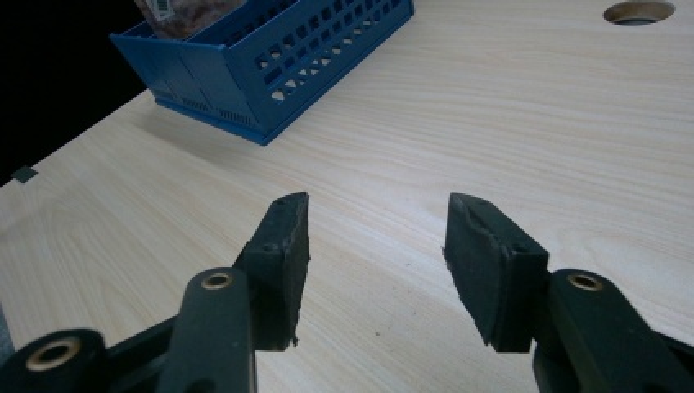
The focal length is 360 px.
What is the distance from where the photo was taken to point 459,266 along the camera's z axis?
9.3 centimetres

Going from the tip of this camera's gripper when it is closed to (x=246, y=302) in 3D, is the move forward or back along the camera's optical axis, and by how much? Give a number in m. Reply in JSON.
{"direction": "back", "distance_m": 0.048}

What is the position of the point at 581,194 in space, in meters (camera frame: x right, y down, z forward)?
(0.139, -0.001, 0.208)

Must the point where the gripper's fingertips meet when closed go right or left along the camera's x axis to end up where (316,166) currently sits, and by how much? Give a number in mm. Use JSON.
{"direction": "left", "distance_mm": 33}

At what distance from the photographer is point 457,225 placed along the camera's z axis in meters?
0.09

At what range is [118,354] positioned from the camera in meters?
0.06

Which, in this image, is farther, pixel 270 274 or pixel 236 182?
pixel 236 182

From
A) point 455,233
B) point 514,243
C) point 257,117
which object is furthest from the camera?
point 257,117

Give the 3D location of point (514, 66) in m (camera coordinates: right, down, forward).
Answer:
(0.148, -0.114, 0.311)

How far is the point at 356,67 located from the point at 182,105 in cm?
21.3

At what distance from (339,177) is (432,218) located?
3.29 inches

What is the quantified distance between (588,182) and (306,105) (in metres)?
0.25

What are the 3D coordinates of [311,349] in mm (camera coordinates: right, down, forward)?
(-19, 83, 191)

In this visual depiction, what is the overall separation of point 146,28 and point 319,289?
402mm

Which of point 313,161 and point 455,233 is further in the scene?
point 313,161

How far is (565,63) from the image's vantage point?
0.29 meters

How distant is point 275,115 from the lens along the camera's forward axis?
337mm

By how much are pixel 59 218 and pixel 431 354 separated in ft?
1.23

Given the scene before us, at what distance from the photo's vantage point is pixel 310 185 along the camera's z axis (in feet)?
0.92

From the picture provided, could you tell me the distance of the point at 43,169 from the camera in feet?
1.45

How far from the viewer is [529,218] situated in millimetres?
207

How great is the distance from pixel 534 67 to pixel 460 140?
4.16 inches

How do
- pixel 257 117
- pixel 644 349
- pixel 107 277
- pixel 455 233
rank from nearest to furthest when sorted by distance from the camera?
pixel 644 349
pixel 455 233
pixel 107 277
pixel 257 117

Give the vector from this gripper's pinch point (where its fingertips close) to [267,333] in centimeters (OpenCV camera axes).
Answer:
(-2.6, 2.4, -3.4)

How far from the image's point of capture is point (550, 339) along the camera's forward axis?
0.220 ft

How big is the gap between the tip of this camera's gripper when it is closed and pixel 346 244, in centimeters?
12.2

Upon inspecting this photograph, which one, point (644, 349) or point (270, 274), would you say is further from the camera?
point (270, 274)
